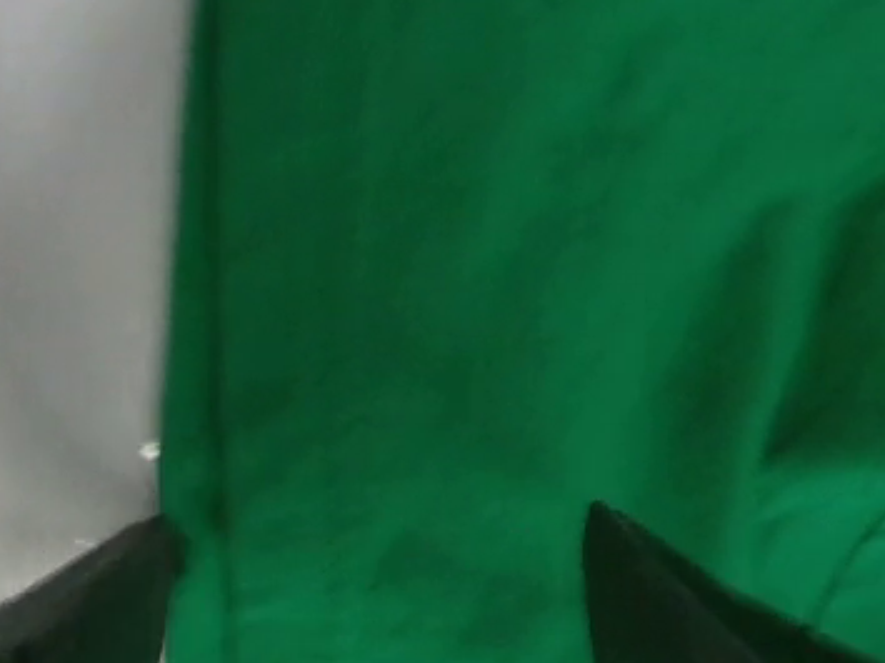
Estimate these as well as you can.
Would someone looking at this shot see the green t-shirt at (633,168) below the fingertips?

No.

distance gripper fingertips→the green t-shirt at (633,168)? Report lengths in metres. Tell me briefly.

Something like 0.068 m.

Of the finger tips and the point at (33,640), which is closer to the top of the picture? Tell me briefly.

The finger tips are nearer the top of the picture than the point at (33,640).

